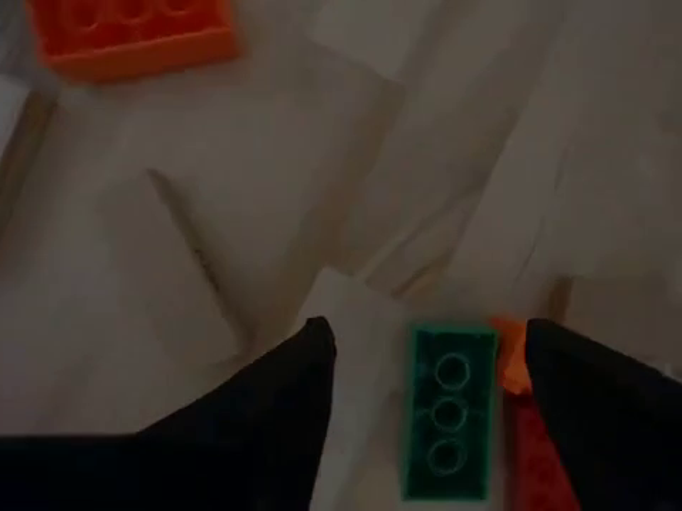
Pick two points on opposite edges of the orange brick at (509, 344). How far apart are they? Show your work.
True span ~ 3.0 cm
Opposite edges: (508, 317), (513, 394)
Apparent span = sqrt((513 - 508)**2 + (394 - 317)**2) = 77 px
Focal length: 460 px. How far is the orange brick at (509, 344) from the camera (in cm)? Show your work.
Distance = focal length * true span / apparent span = 460 * 3.0 / 77 = 17.9 cm
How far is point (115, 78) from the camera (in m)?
0.17
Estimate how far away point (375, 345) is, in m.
0.19
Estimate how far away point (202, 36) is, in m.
0.16
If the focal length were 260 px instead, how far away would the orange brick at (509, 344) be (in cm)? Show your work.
Distance = focal length * true span / apparent span = 260 * 3.0 / 77 = 10.1 cm
